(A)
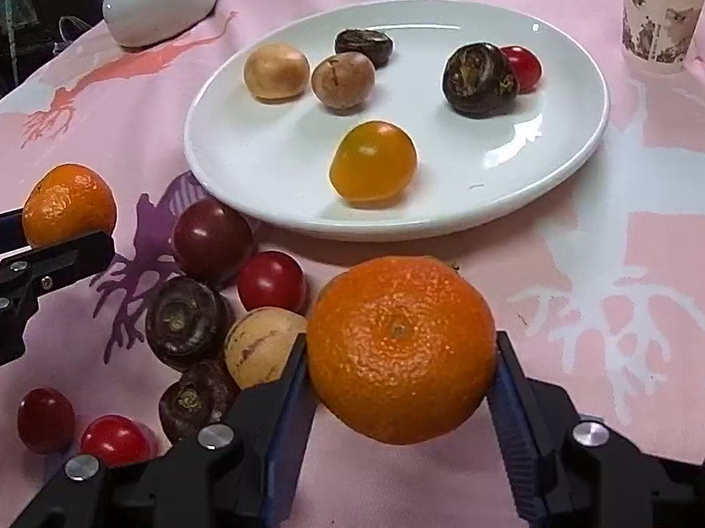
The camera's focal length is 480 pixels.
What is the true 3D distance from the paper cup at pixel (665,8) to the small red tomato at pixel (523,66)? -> About 11.7 centimeters.
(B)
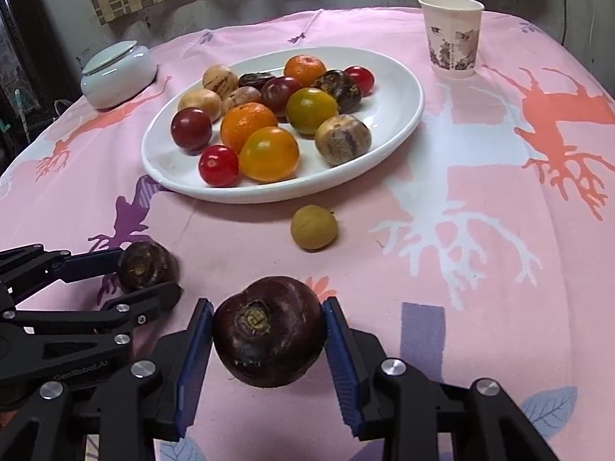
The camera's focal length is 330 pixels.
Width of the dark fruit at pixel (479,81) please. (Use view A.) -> Approximately 4.4 centimeters.
